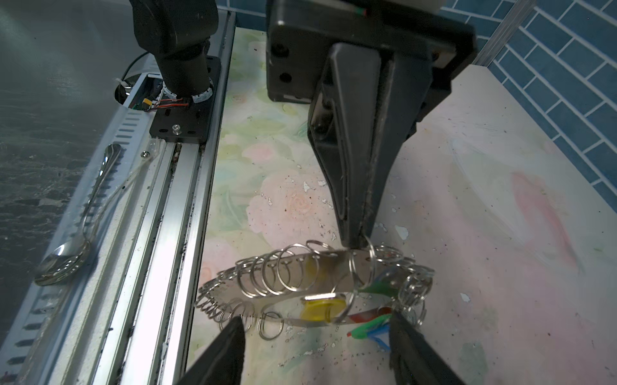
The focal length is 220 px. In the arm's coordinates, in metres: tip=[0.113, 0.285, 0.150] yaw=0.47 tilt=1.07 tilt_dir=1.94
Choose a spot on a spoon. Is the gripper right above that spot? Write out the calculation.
Spoon: pixel (63, 262)
Going straight down, the gripper lands at: (284, 343)
Error right in the picture ~ -0.202 m
Error up in the picture ~ 0.057 m
Picture right, in the arm's axes = (cos(yaw), sin(yaw)) = (cos(0.47), sin(0.47)) = (0.892, 0.453)
Picture up, in the arm's axes = (-sin(yaw), cos(yaw)) = (-0.453, 0.892)
Move = error right * picture right + error up * picture up = -0.202 * (0.892, 0.453) + 0.057 * (-0.453, 0.892) = (-0.206, -0.041) m
New position = tip + move = (0.113, 0.285) + (-0.206, -0.041) = (-0.093, 0.244) m
Length of the move = sqrt((-0.206)**2 + (-0.041)**2) = 0.210 m
Lined up (within 0.02 m)? 0.210 >= 0.02, so no
